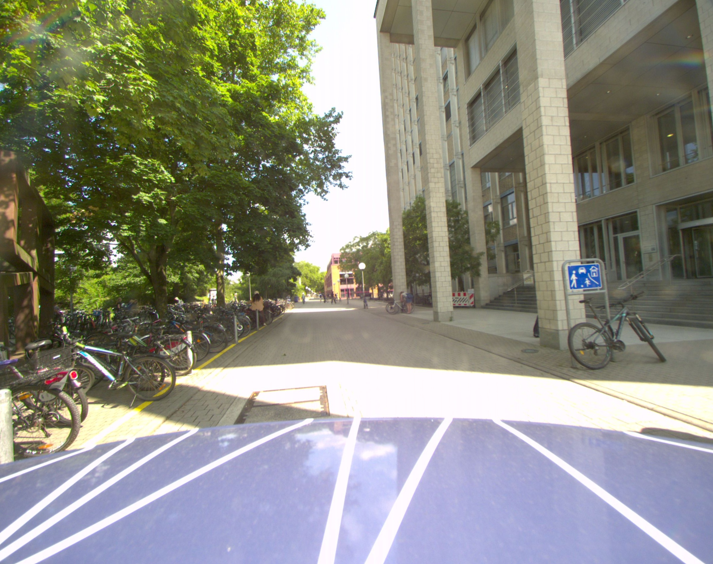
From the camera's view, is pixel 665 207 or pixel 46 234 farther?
pixel 665 207

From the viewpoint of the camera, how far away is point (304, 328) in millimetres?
12310

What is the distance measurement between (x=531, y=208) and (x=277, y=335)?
8784 mm

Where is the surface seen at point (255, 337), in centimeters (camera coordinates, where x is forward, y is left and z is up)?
(985, 367, -202)

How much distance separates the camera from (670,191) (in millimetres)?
11728

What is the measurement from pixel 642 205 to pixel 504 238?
10606 mm

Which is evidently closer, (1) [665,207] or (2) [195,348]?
(2) [195,348]

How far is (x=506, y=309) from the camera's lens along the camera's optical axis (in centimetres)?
1493

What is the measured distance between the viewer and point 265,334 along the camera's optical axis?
10620 mm

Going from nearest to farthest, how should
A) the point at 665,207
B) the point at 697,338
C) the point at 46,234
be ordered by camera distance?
the point at 697,338, the point at 46,234, the point at 665,207

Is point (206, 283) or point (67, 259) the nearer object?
point (67, 259)

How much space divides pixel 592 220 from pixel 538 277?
13.6 meters

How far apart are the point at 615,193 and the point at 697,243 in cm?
390

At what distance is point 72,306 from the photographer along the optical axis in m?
16.1

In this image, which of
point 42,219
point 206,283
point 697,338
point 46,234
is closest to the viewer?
point 697,338

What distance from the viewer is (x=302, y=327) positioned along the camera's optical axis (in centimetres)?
1262

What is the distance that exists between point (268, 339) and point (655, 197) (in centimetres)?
1793

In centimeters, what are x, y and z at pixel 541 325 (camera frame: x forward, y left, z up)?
(570, -393, -92)

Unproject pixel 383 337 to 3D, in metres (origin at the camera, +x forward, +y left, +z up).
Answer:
(8.89, -0.91, -1.84)

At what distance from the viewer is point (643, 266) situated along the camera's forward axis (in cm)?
1284

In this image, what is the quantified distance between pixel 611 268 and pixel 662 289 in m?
5.70

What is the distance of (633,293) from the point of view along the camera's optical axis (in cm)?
1035

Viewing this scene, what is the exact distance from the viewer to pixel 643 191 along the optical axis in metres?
12.7
